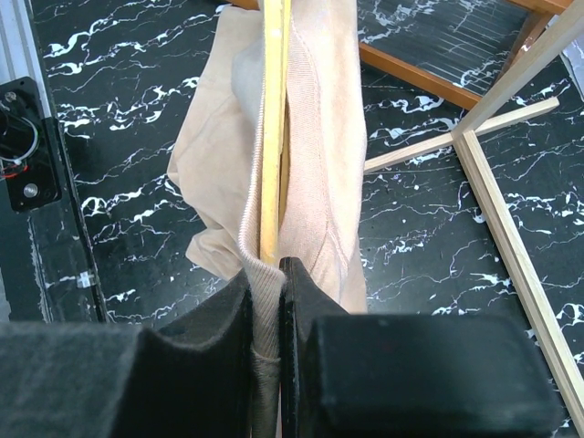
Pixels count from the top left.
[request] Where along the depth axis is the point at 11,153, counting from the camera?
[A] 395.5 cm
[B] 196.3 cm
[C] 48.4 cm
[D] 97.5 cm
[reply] C
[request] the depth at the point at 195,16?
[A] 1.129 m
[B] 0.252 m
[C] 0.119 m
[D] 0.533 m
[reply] D
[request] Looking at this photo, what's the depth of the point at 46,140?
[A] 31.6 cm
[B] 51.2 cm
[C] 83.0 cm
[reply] B
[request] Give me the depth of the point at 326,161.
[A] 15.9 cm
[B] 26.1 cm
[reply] A
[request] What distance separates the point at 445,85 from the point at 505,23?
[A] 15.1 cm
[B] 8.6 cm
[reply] A
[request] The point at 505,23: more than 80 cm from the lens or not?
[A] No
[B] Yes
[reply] A
